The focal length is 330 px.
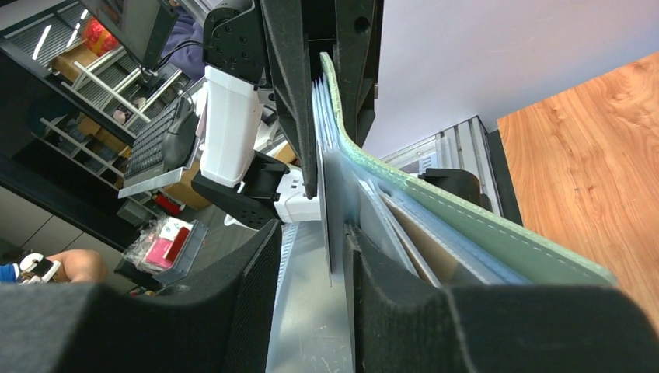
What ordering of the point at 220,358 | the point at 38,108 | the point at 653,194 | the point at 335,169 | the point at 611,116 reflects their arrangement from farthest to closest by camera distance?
the point at 38,108 > the point at 611,116 > the point at 653,194 > the point at 335,169 > the point at 220,358

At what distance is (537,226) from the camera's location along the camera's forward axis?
443 millimetres

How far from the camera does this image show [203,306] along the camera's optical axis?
0.058 m

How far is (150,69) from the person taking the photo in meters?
0.699

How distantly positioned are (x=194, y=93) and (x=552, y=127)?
24.05 inches

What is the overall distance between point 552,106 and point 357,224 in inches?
22.74

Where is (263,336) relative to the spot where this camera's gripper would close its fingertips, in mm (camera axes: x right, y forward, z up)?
(-13, -47, -27)

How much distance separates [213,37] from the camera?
27.9 centimetres

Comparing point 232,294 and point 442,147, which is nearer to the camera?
point 232,294

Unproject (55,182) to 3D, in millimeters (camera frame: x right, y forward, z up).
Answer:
(-2984, 3644, 26)

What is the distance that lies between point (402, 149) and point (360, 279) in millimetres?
689

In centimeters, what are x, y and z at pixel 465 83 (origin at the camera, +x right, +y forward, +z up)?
(25.9, 61.9, 18.8)

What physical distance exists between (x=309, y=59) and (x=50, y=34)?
192.09 inches

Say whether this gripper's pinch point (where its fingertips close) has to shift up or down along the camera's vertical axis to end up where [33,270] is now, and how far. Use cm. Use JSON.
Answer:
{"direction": "down", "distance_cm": 17.1}

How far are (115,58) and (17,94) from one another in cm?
103.5

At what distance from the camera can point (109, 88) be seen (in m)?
3.708

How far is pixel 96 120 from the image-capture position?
3870 mm

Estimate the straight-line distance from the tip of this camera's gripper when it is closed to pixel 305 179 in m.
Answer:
0.026

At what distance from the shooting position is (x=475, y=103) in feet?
2.113

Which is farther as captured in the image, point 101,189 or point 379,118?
point 101,189

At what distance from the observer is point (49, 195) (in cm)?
349.0

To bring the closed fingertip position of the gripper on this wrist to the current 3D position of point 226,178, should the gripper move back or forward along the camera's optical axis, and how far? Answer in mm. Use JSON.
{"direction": "forward", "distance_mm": 279}

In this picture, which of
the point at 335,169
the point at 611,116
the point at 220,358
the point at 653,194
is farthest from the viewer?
the point at 611,116

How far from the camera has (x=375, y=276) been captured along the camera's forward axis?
84mm

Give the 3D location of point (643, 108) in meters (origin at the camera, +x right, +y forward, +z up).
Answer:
(0.431, 0.451, 0.104)

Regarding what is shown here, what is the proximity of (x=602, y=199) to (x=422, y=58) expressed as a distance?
354 millimetres
